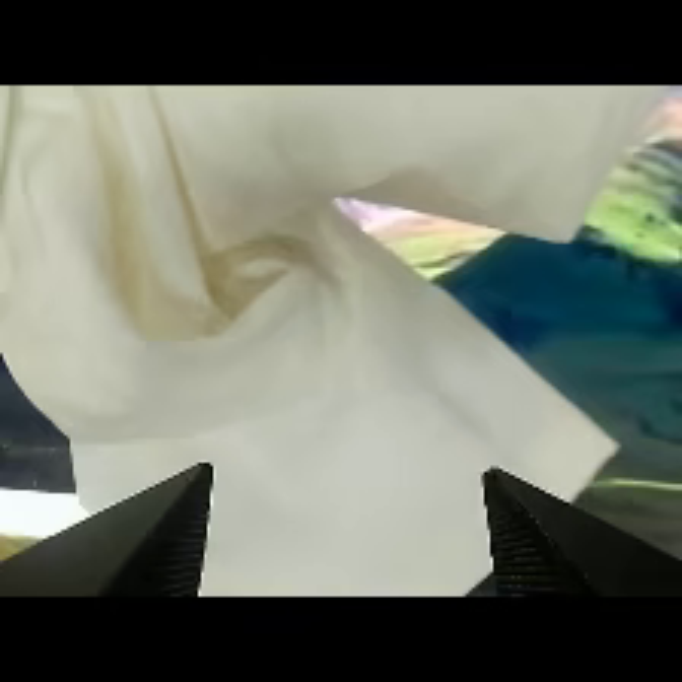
Is distance camera to the spot at [509, 522] smaller than 0.3 m? Yes
Need the closer of the spot at [342, 576] and the spot at [513, 494] to the camera. The spot at [513, 494]
What distance separates the spot at [409, 321] from the camera (meters)? 0.280 m
Looking at this photo, what's the depth of the spot at [613, 540] (meters)? 0.127 m
camera to the spot at [430, 479] distance pls
Give it in meters. 0.287 m
how far the spot at [613, 540] from the spot at [439, 409]
Give it in meters. 0.157 m
